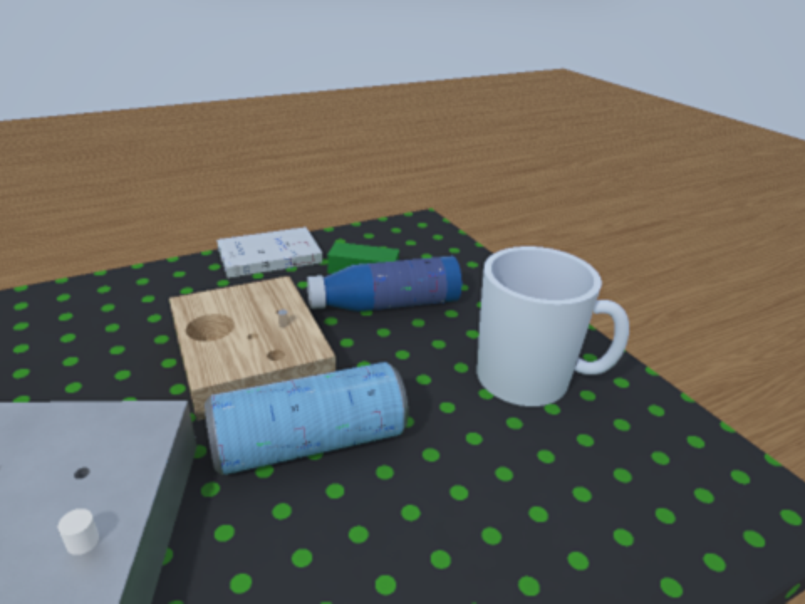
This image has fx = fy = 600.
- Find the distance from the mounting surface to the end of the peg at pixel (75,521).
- about 1.6 cm
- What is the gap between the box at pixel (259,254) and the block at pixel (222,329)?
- about 6.8 cm
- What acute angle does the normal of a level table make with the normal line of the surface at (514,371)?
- about 86 deg
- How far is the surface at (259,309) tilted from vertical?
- about 90 deg
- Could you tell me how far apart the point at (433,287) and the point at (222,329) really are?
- about 19.8 cm
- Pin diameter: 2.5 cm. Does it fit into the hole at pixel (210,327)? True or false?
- true
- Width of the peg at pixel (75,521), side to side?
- about 1.6 cm
